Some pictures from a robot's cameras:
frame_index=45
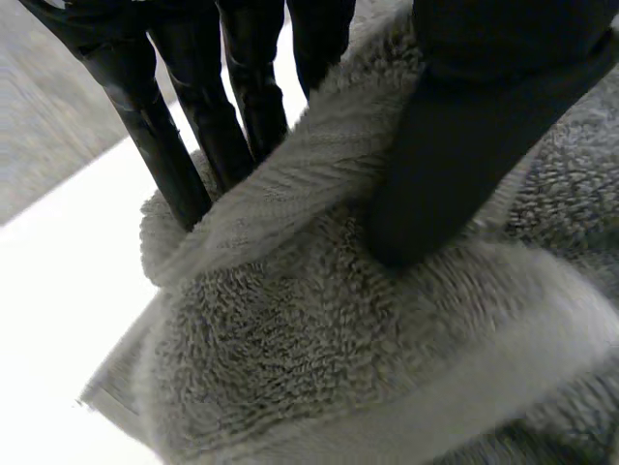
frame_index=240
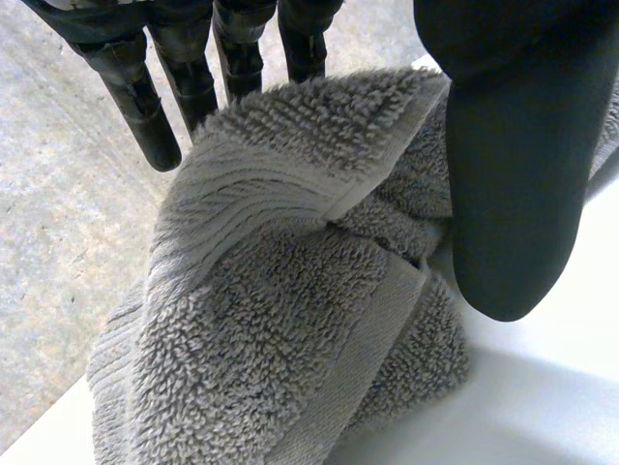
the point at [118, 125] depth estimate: 65.0 centimetres.
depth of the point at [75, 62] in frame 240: 62.5 centimetres.
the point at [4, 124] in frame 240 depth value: 57.2 centimetres.
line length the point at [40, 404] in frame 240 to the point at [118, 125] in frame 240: 46.2 centimetres.
